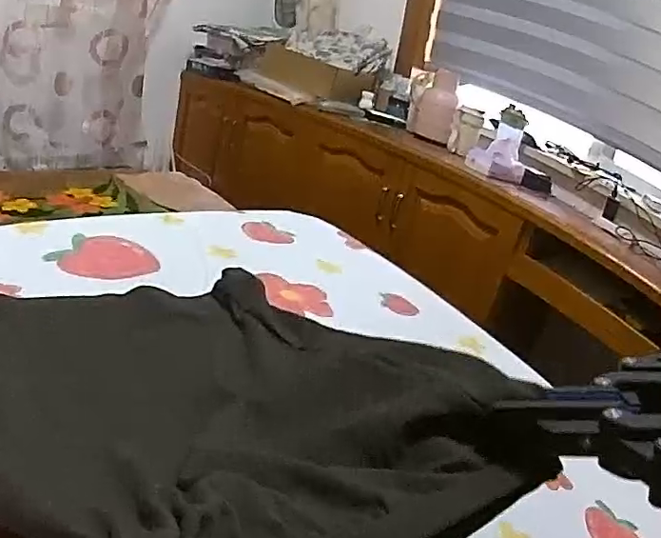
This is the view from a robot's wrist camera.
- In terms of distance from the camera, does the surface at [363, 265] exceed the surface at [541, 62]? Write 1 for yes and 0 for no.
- 0
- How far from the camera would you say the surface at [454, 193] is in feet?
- around 5.0 ft
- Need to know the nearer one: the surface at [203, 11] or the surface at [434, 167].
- the surface at [434, 167]
